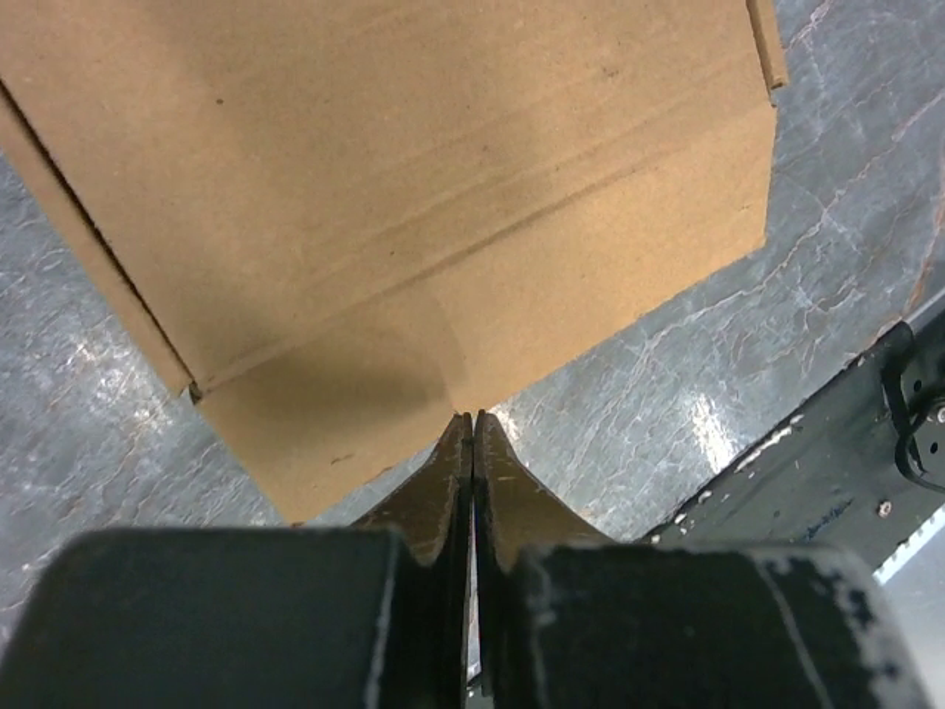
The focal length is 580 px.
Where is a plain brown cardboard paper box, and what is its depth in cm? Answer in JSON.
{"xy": [356, 214], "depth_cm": 12.9}
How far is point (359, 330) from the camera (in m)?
0.135
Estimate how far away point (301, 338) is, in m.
0.130
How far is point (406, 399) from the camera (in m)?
0.150
